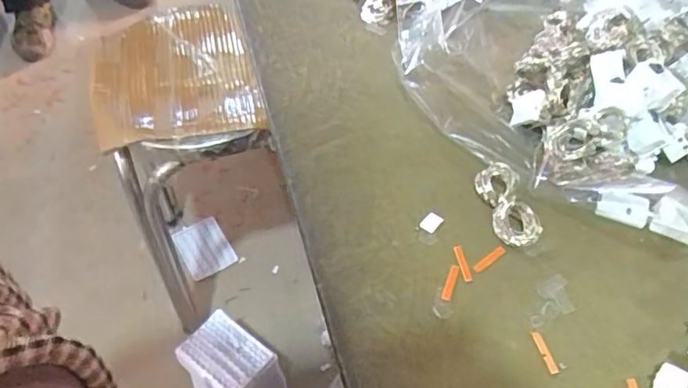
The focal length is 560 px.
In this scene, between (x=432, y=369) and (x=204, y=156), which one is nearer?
(x=432, y=369)

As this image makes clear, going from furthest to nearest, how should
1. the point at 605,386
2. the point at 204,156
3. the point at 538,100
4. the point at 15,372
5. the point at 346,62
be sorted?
the point at 204,156 → the point at 346,62 → the point at 538,100 → the point at 605,386 → the point at 15,372

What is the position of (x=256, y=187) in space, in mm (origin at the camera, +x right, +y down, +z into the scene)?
(-192, -14, 1225)

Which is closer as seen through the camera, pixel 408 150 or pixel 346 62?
pixel 408 150

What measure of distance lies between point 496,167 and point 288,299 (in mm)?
791

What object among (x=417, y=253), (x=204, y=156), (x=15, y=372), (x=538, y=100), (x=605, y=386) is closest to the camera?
(x=15, y=372)

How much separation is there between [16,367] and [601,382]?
25.5 cm

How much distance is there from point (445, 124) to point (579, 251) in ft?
0.36

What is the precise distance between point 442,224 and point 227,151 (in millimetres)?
434

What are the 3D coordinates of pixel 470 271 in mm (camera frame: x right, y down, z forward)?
(68, 42, 301)

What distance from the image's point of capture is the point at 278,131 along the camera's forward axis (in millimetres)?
361

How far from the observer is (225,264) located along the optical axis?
43.98 inches

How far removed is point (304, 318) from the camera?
1030mm

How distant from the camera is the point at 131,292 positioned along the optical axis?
1.11m

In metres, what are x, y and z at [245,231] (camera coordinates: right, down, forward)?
(-0.212, 0.080, 1.206)

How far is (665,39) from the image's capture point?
360 millimetres

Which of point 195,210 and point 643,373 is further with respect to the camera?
point 195,210

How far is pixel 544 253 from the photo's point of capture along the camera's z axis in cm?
30.7

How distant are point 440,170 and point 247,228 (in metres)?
0.91

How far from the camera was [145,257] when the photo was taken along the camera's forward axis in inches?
43.79

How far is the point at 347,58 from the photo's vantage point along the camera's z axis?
41.4cm

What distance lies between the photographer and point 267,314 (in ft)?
3.43

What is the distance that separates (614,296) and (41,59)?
1.58 meters
